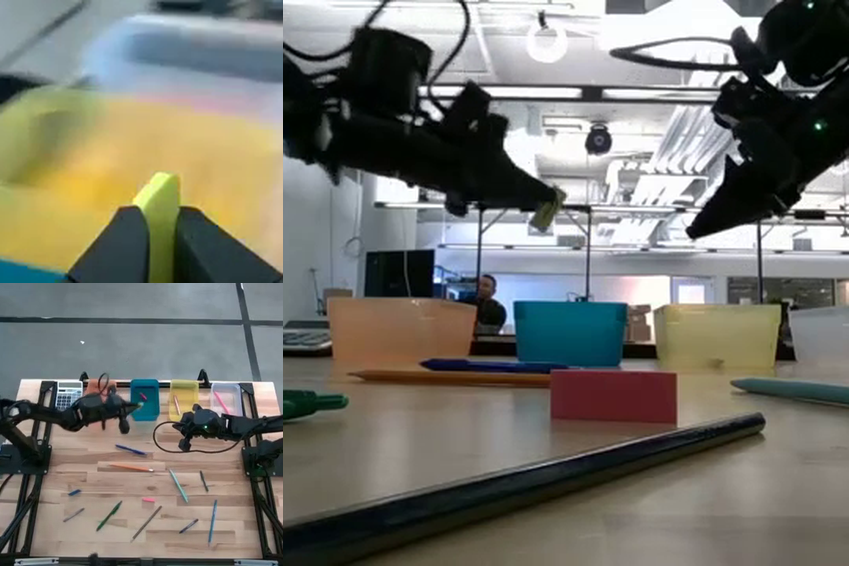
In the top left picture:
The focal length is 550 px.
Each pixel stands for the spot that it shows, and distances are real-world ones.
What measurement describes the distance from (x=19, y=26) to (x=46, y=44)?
36.2 centimetres

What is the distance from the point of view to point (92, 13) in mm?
3440

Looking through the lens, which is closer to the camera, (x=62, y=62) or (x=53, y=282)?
(x=53, y=282)

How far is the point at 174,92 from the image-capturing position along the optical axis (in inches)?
17.84

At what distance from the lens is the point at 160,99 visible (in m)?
0.459

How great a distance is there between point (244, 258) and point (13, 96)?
405 millimetres

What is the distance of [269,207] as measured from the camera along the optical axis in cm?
39.6

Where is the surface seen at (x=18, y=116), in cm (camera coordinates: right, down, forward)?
(-9.0, -1.8, 39.8)

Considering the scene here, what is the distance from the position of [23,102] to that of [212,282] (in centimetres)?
34.7

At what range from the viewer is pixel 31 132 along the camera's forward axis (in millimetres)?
416

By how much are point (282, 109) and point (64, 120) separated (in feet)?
0.553

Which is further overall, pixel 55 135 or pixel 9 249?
pixel 55 135

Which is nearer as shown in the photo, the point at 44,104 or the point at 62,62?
the point at 44,104

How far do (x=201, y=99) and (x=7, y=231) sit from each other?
0.197m

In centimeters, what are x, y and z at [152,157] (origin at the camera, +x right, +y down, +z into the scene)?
(0.7, 1.2, 41.0)

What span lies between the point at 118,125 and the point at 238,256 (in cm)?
33.2

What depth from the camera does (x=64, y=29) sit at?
3217 millimetres

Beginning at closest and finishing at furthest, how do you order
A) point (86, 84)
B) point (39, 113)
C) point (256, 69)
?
point (39, 113) < point (86, 84) < point (256, 69)

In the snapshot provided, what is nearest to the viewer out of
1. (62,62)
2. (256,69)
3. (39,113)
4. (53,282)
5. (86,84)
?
(53,282)

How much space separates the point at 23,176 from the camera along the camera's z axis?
411mm

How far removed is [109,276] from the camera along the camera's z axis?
2.91 inches

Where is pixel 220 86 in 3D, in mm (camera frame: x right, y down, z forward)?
(62, -44, 439)

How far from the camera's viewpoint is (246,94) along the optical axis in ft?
1.427
